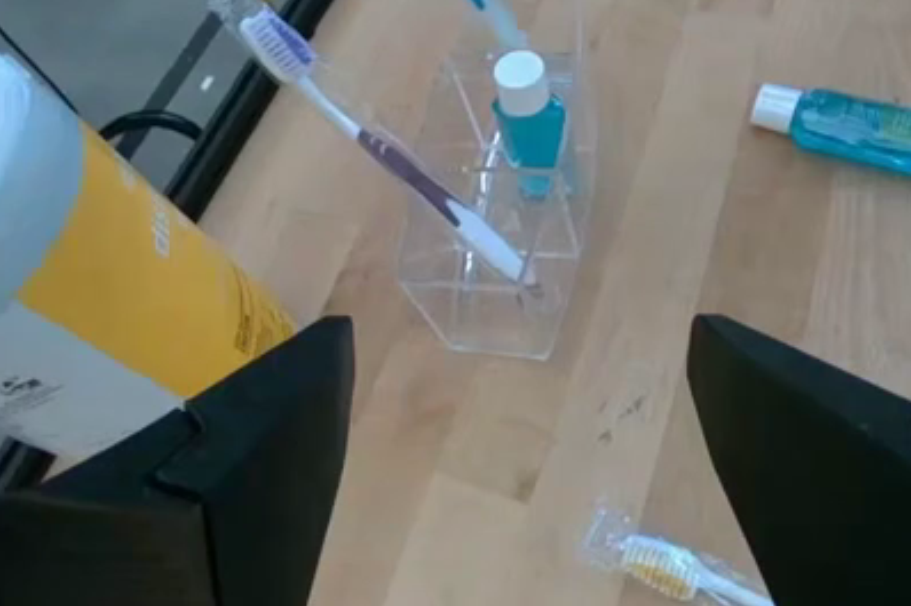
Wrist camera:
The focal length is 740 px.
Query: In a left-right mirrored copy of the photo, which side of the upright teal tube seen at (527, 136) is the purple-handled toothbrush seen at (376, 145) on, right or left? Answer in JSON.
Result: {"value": "right"}
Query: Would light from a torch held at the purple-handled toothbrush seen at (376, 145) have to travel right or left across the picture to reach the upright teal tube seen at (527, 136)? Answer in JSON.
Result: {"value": "right"}
